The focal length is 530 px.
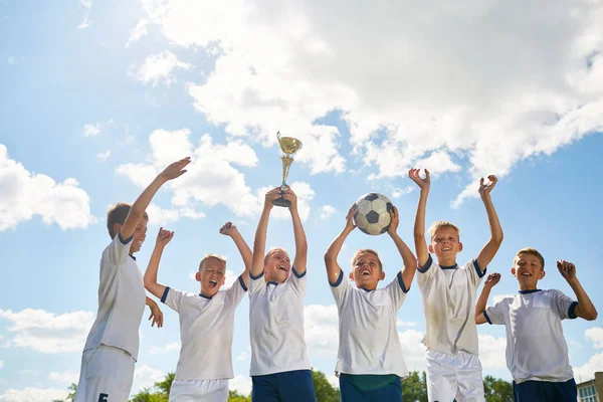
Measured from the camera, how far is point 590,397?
60.4 meters

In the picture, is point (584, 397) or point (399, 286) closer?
point (399, 286)

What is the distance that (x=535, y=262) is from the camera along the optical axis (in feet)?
25.2

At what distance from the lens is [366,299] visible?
655 centimetres

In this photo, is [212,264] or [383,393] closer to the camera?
[383,393]

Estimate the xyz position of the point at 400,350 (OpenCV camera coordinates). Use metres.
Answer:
(1.19, 1.79, 6.40)

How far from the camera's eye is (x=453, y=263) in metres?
6.87

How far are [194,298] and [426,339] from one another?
3101 mm

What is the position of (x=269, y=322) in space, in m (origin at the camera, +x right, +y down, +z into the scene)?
(-0.38, 1.45, 6.39)

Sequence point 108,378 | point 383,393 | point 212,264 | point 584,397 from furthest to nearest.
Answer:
point 584,397 > point 212,264 > point 383,393 > point 108,378

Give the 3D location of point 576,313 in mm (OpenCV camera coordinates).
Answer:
(3766, 1535, 7293)

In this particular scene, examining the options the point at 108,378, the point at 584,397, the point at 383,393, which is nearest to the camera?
the point at 108,378

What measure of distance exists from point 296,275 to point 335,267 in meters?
0.49

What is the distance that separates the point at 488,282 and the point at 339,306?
257 cm

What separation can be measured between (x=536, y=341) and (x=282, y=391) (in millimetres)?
3566

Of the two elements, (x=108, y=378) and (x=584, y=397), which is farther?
(x=584, y=397)

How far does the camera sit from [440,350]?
6379 millimetres

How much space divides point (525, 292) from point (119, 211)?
5.61 metres

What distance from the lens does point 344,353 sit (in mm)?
6285

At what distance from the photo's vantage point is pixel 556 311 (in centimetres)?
736

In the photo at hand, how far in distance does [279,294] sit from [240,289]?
855 mm

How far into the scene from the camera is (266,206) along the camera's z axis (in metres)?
6.69

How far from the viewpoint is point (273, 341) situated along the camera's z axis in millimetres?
6262
